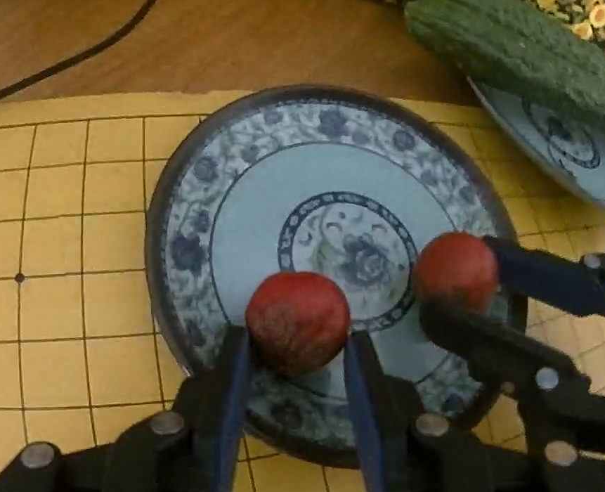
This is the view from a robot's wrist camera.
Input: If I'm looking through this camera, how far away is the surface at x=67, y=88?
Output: around 6 inches
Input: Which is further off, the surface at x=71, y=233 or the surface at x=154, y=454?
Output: the surface at x=71, y=233
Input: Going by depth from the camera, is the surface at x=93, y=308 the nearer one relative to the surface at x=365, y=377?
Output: no
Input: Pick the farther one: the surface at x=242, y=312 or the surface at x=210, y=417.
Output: the surface at x=242, y=312
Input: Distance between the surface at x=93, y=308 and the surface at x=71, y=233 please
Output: around 1 inch
